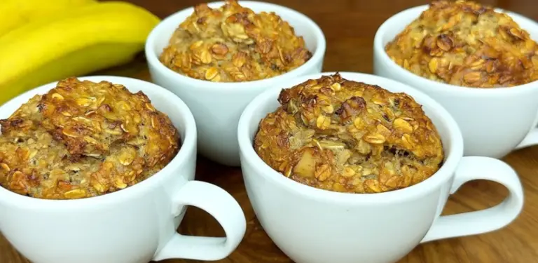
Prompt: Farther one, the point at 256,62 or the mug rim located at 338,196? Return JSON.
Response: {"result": "point at 256,62"}

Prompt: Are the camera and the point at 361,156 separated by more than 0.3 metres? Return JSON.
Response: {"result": true}

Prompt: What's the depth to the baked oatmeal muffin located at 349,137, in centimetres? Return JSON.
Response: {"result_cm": 39.0}

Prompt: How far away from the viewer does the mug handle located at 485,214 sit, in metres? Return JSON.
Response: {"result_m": 0.408}

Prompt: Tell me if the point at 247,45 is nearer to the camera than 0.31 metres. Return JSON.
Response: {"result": false}

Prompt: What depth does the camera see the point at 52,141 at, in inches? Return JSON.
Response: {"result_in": 15.4}

